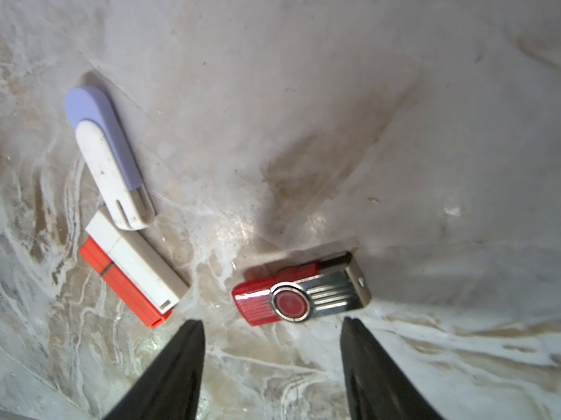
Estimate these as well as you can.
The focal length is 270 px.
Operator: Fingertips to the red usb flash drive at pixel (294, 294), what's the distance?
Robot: 1.4 cm
